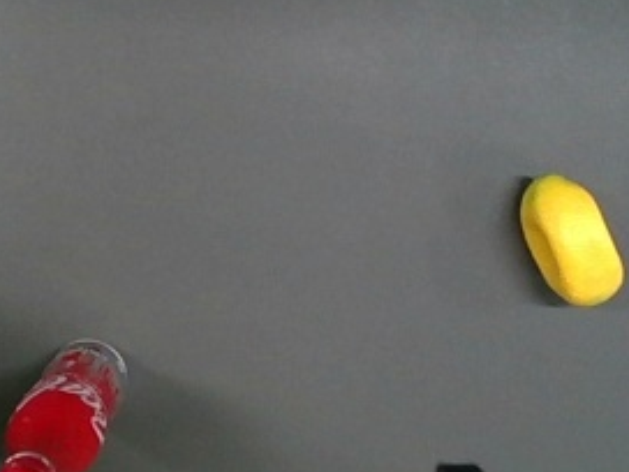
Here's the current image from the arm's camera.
(1) Could you estimate how far the spot at pixel (269, 96) is from the camera? Answer in metres. Format: JSON
Solution: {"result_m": 0.584}
(2) Depth reading at the spot at pixel (3, 257)? Answer in metres. Format: JSON
Solution: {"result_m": 0.585}
(3) Can you tell how far the spot at pixel (579, 271) is from the camera? Answer in metres. Format: JSON
Solution: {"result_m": 0.571}
(4) Are the camera and the spot at pixel (424, 151) separated by more than 0.2 m? Format: JSON
Solution: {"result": true}
(5) The spot at pixel (329, 119) is how far from the camera? Answer in metres. Format: JSON
Solution: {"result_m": 0.590}
(6) Estimate the distance between the camera and the spot at pixel (401, 364). Answer in metres. Format: JSON
Solution: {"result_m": 0.618}
